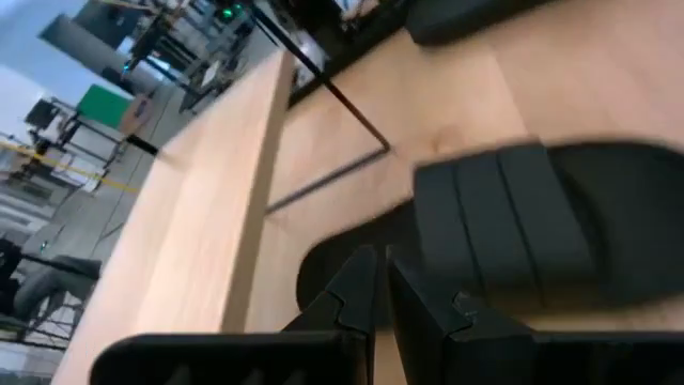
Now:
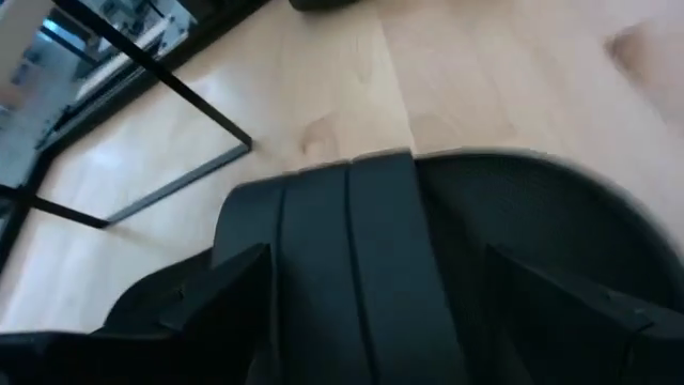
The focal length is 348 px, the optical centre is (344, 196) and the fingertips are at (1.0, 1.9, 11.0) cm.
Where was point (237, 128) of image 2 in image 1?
[379, 133]
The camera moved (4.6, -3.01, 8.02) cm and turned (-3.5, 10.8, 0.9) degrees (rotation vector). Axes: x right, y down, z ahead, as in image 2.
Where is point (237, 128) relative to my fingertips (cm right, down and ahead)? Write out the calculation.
In image 1: (379, 133)
Lens distortion: small
Without the rotation = (379, 133) rotated by (3.5, -10.8, -0.9) degrees = (312, 111)
Disparity in x = 312 - 237 = 75 px
Pixels from centre = 312 - 344 = -32 px
Depth = (focal length * move right - pixels from centre * move ahead) / disparity = (348 * 4.6 - (-32) * 8.02) / 75 = (1600.8 - (-256.64)) / 75 = 1857.44 / 75 = 24.8 cm
Right of the camera = (x - centre x) * depth / focal length = (237 - 344) * 24.8 / 348 = -7.6 cm
Down from the camera = (y - centre y) * depth / focal length = (128 - 196) * 24.8 / 348 = -4.8 cm
Offset = (right, down, depth) - fingertips = (-7.6, -4.8, 24.8) - (1.0, 1.9, 11.0) = (-8.6, -6.7, 13.8) cm
Between the fingers? no
